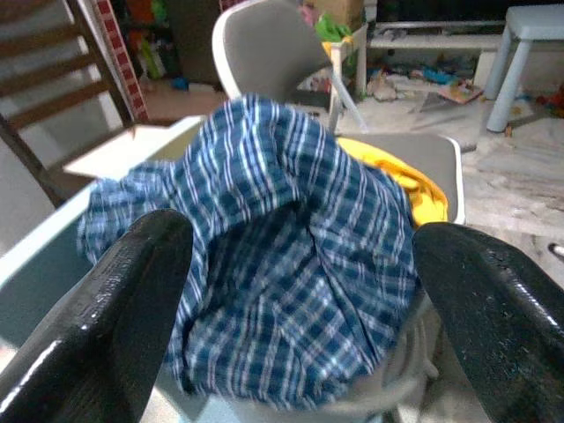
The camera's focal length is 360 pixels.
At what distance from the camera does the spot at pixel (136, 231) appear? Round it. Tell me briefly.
That's 8 cm.
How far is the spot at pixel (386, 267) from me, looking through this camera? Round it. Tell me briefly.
Around 29 cm.
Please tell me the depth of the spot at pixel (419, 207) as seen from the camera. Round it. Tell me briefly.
Roughly 37 cm.
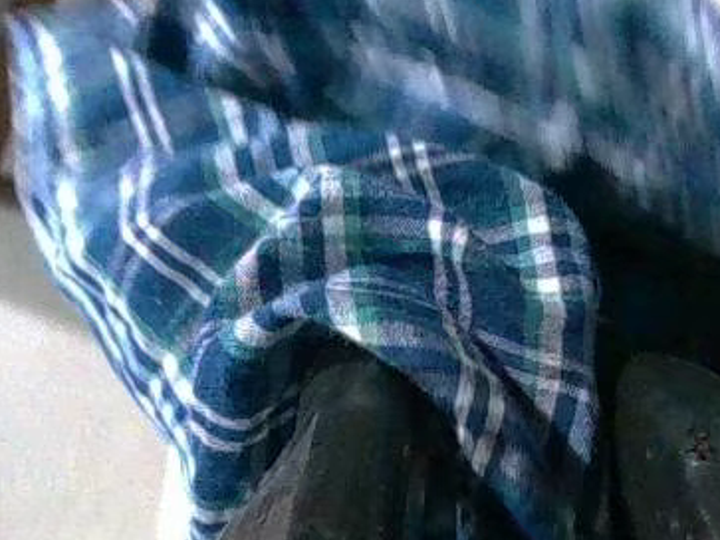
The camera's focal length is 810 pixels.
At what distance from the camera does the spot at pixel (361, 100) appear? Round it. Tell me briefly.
That's 13 cm.
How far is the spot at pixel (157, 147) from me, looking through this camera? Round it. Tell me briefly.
Around 14 cm.
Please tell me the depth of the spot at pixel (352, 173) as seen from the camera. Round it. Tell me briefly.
Roughly 10 cm.
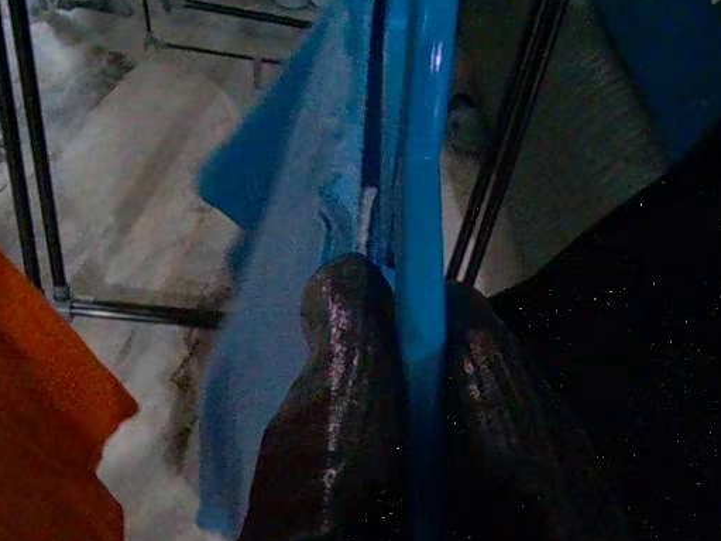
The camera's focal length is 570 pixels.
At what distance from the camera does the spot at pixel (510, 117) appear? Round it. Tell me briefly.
That's 72 cm.
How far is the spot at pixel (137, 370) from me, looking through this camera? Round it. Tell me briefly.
Around 81 cm.
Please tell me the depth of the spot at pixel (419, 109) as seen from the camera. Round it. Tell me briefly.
Roughly 8 cm.
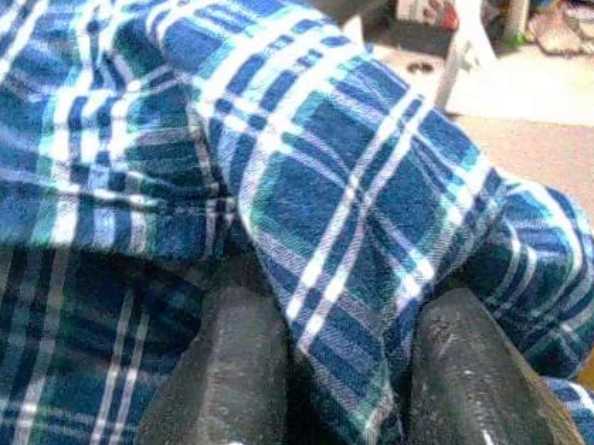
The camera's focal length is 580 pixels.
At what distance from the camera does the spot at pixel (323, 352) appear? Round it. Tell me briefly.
That's 7 cm.
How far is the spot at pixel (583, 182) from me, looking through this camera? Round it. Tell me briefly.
Around 63 cm.
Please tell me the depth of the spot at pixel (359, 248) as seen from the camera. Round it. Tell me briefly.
Roughly 8 cm.
